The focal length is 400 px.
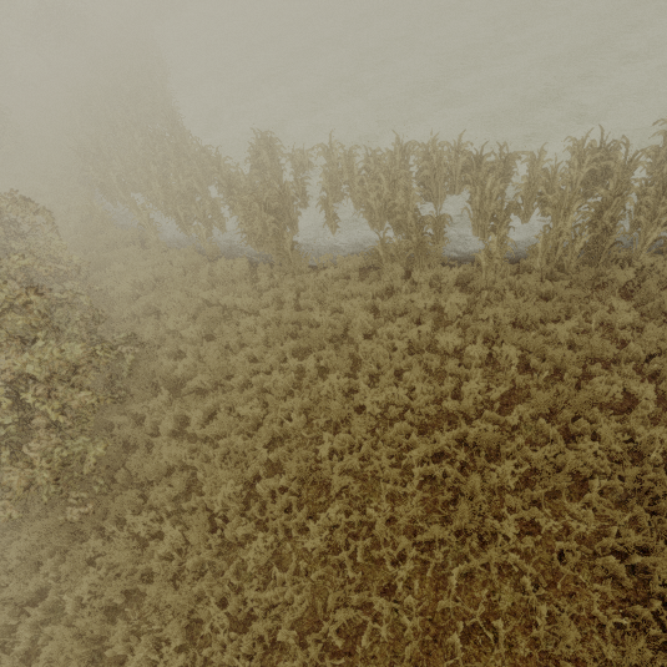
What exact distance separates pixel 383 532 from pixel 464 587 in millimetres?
1445

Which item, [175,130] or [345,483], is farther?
[175,130]

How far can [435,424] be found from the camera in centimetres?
765

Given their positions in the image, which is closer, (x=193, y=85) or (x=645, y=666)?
(x=645, y=666)

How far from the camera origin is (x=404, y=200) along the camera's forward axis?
35.2 feet

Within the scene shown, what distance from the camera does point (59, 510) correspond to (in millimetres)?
7602

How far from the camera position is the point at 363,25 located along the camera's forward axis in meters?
27.9

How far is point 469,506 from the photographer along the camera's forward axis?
244 inches

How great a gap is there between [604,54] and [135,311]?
21.8 meters

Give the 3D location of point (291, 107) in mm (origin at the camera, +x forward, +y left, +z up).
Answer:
(21356, 2096, 11447)

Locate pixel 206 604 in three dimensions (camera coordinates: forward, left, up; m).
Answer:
(6.37, 2.07, -4.45)

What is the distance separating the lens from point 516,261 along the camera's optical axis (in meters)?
10.1

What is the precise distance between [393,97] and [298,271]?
42.3 ft

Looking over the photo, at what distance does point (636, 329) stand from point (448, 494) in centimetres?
539

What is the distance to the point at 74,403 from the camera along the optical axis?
22.7 feet

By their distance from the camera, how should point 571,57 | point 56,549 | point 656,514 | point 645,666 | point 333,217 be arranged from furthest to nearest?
point 571,57
point 333,217
point 56,549
point 656,514
point 645,666

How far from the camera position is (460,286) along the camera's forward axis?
965cm

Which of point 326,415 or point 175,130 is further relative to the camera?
point 175,130

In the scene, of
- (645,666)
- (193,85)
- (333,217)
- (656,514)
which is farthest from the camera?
(193,85)

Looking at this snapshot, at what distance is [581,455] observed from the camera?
251 inches

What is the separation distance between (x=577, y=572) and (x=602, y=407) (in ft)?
9.98
